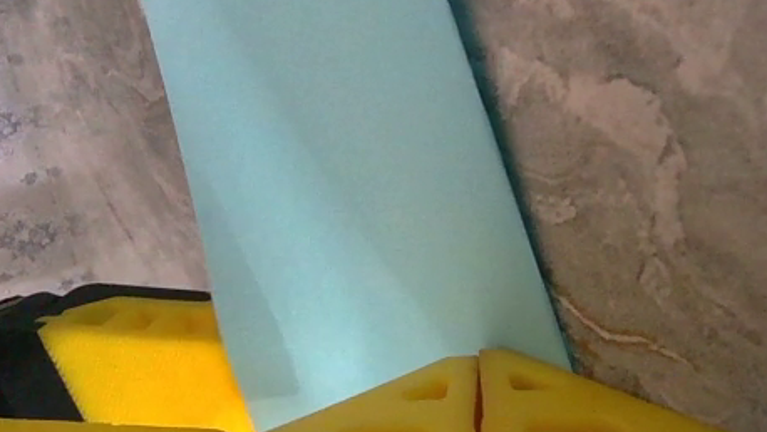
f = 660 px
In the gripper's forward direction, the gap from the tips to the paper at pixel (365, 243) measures 0.020 m.
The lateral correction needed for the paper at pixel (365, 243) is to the left.
